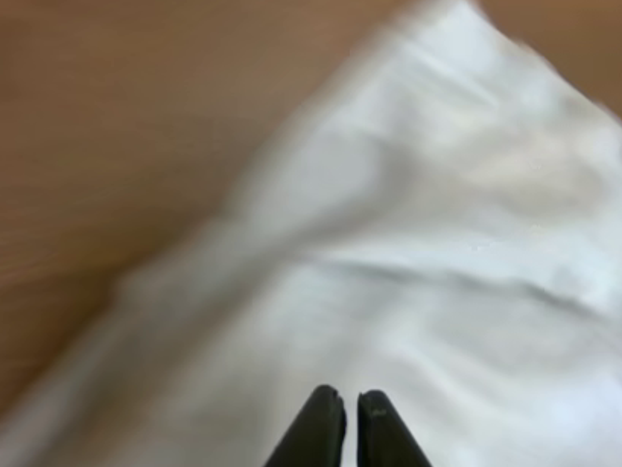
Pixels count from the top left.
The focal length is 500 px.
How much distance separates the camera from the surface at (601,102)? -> 26.7 cm
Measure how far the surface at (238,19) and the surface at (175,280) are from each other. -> 13.2 cm
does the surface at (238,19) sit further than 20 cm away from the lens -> yes
